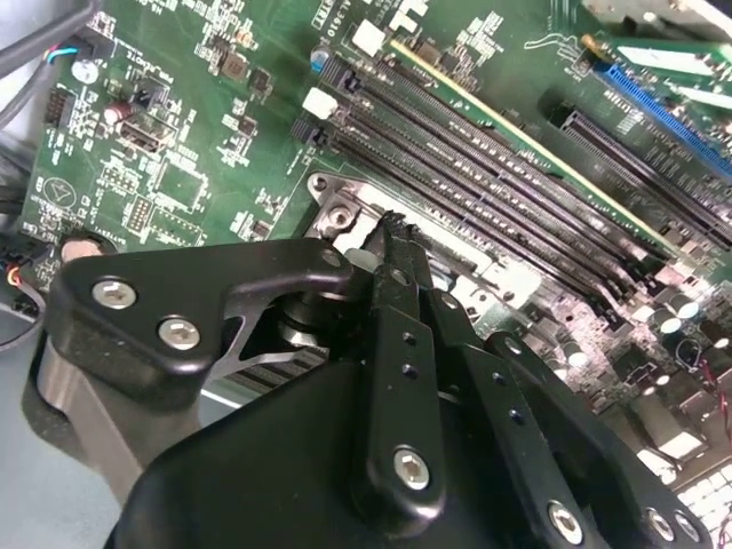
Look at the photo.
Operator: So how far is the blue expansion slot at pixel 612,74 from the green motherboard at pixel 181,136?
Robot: 15 cm
